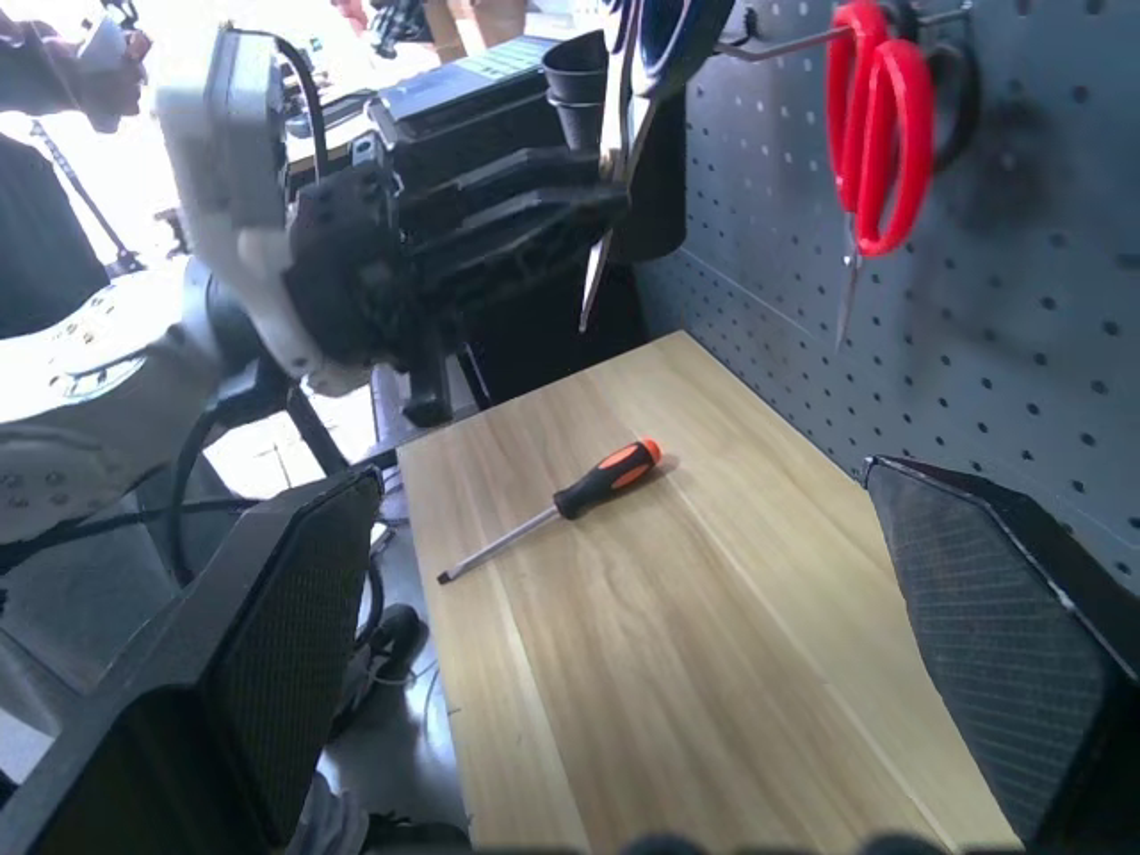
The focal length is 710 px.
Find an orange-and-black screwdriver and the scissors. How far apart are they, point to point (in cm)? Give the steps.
Orange-and-black screwdriver: at (635, 462), depth: about 49.7 cm
Scissors: at (643, 52), depth: about 19.9 cm
Offset across the image: about 13.5 cm
Depth offset = 49.7 - 19.9 = 29.8 cm
Straight-line distance = sqrt(offset across the image^2 + depth offset^2) = sqrt(13.5^2 + 29.8^2) = 32.7 cm
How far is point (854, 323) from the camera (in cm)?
37.6
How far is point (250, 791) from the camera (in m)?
0.065
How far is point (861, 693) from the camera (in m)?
0.337
